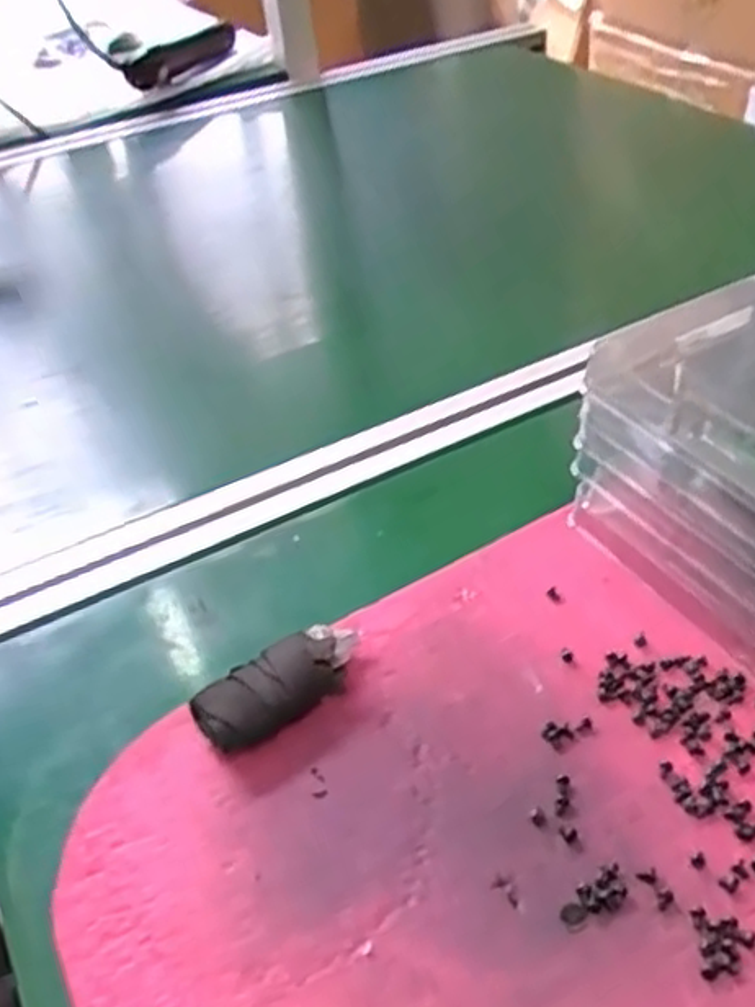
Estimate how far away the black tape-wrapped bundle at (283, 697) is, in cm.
37.5
